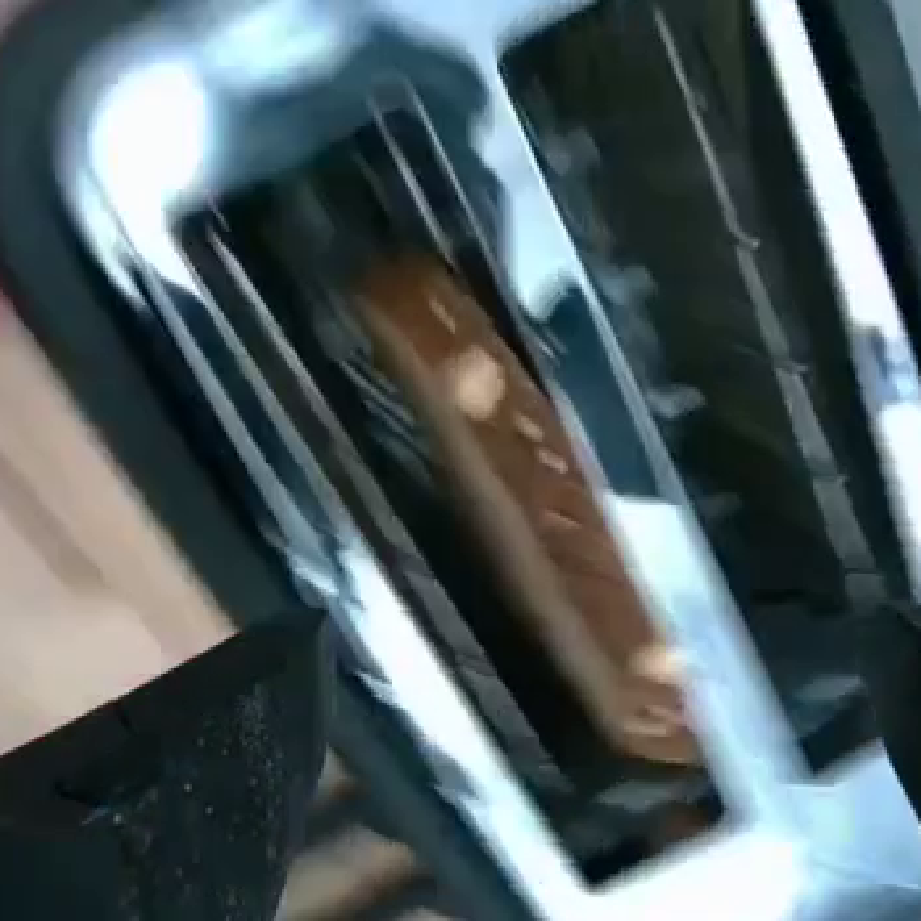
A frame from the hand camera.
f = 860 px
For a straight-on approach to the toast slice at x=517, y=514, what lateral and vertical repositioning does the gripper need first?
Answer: Left: 0.5 inches / up: 0.1 inches.
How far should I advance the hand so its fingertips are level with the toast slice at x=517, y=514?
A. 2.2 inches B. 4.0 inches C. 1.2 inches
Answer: C.
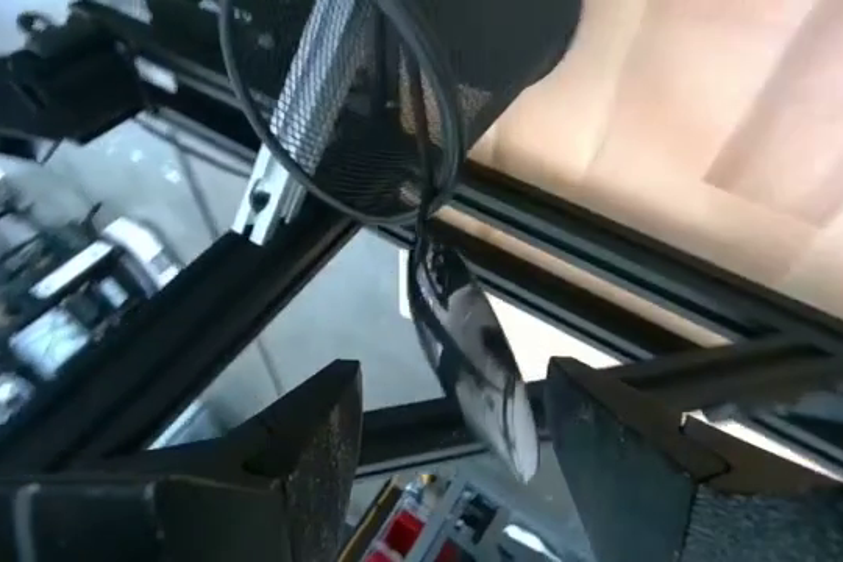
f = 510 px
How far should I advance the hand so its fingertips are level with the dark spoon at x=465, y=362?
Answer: 0.6 inches.
